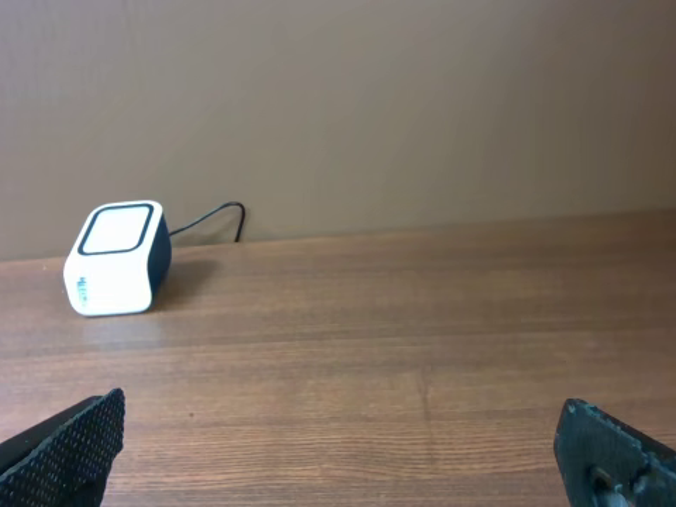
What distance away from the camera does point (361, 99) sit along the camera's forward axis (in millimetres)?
559

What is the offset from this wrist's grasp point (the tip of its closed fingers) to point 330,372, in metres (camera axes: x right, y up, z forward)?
(-0.006, -0.065, 0.288)

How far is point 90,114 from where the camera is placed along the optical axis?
1.854 ft

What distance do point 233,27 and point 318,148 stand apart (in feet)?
0.560

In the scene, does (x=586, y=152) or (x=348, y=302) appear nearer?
(x=348, y=302)

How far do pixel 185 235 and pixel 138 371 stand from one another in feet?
0.900

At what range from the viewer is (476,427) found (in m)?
0.319

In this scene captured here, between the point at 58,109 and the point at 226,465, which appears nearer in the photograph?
the point at 226,465

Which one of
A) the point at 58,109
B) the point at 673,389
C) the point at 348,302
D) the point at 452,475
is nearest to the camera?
the point at 452,475

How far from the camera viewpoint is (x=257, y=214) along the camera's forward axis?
2.060 feet

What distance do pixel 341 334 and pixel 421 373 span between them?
88 mm

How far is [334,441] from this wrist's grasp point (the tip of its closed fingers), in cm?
24.2

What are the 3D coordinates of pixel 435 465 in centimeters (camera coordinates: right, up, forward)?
(6.3, -13.6, 29.4)

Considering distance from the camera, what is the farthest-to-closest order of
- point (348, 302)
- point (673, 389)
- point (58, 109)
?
point (58, 109)
point (348, 302)
point (673, 389)

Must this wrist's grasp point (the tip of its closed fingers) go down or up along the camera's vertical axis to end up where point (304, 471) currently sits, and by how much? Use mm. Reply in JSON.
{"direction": "down", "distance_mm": 107}

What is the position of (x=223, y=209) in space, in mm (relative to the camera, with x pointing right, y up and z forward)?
(-157, 61, 623)

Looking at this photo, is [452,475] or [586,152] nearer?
[452,475]

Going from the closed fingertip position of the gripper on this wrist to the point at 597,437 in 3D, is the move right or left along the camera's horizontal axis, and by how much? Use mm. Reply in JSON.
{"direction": "right", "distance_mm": 46}

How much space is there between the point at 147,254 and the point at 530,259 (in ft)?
1.400

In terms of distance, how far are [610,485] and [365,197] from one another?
0.552m

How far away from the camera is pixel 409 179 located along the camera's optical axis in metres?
0.606

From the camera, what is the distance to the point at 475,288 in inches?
18.97

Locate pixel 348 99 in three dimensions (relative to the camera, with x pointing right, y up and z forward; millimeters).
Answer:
(13, 189, 559)

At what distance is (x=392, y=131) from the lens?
22.72 inches

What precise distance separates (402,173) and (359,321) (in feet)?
0.792

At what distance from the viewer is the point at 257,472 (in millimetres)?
299

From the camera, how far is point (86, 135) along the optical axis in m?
0.577
